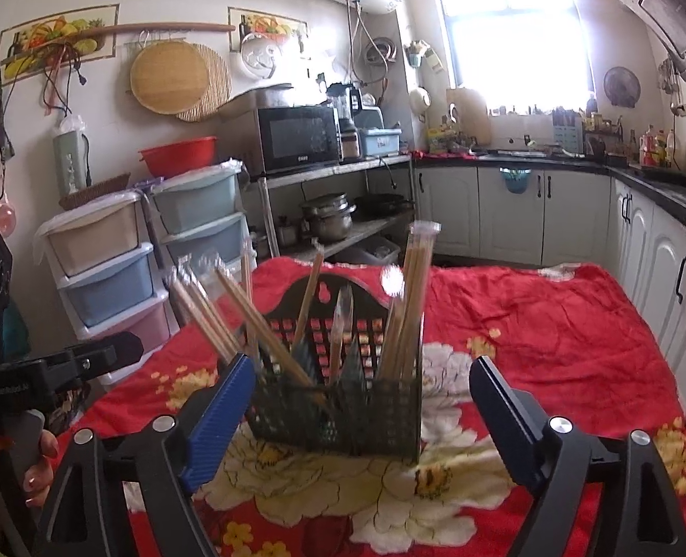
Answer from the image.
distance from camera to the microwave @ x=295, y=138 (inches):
46
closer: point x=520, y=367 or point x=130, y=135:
point x=520, y=367
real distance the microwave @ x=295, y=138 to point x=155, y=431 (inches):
49
